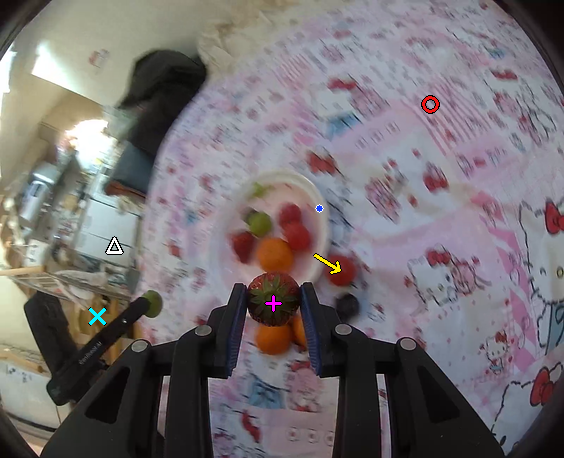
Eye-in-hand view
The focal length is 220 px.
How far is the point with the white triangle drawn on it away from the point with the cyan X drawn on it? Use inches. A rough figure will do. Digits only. 41
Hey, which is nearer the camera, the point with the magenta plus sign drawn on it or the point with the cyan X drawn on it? point with the magenta plus sign drawn on it
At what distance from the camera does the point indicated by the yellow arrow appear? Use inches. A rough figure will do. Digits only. 8
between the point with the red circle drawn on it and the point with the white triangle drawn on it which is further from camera point with the white triangle drawn on it
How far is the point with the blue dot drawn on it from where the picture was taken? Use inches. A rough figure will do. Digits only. 10
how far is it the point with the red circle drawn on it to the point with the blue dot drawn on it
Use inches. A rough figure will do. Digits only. 8
